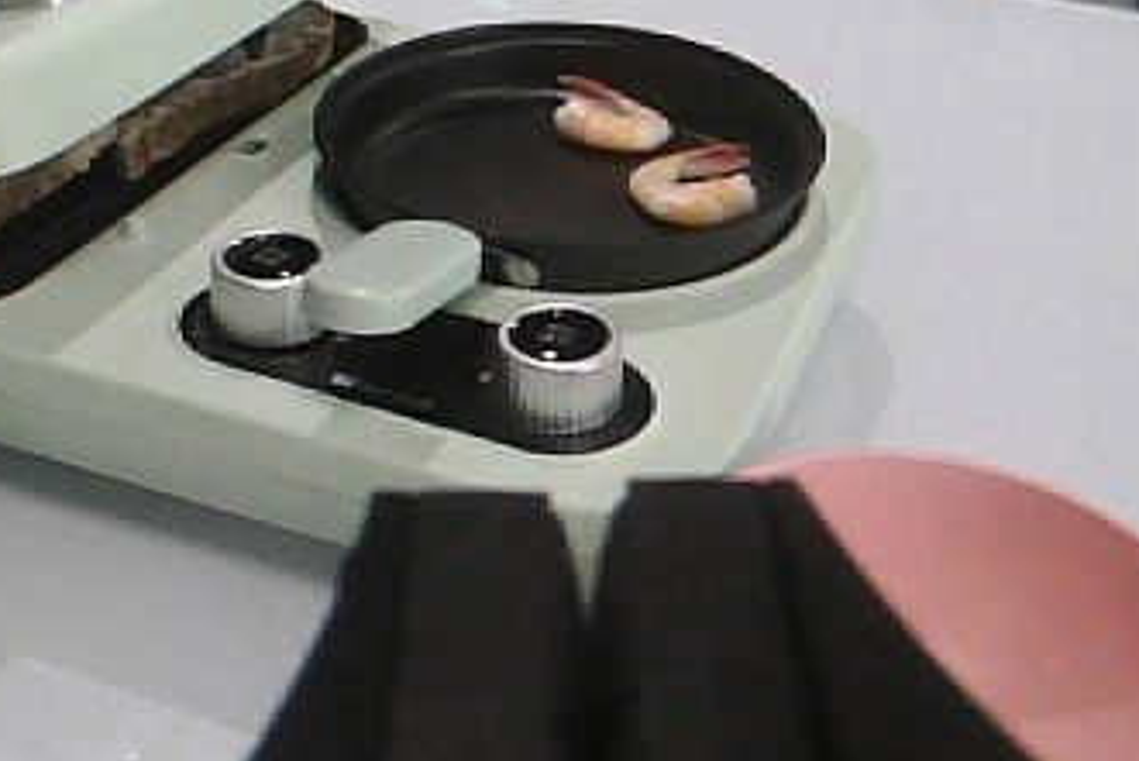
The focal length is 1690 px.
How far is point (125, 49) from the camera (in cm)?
47.1
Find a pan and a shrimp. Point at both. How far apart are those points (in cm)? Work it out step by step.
Pan: pixel (431, 129), depth ≈ 58.3 cm
Shrimp: pixel (689, 187), depth ≈ 53.6 cm
Offset across the image ≈ 8.7 cm
Depth offset = 58.3 − 53.6 = 4.7 cm
Total distance = √(offset across the image² + depth offset²) = √(8.7² + 4.7²) = 9.9 cm
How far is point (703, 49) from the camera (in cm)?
59.8
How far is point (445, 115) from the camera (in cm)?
59.0
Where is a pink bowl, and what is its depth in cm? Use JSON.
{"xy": [1075, 628], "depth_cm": 39.5}
